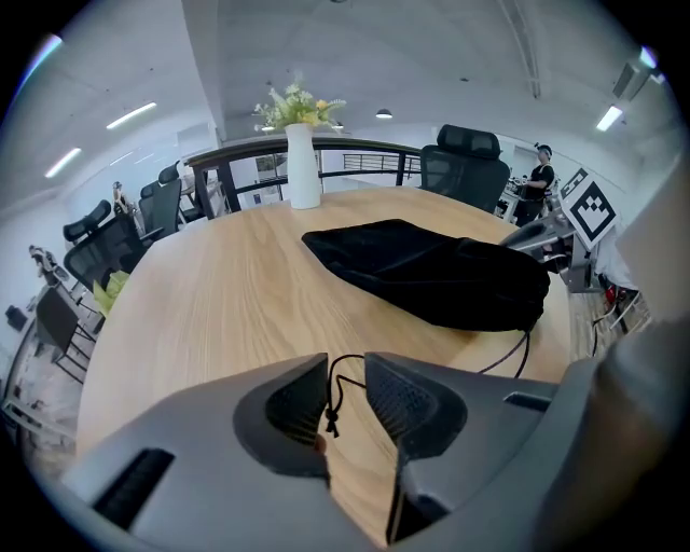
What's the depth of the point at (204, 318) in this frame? The point at (204, 318) sits about 6 in away.
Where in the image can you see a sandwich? I can't find the sandwich in this picture.
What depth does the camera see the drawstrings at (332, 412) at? 4 in, roughly.
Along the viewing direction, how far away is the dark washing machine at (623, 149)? I'd need a view that shows the dark washing machine, and this one doesn't.
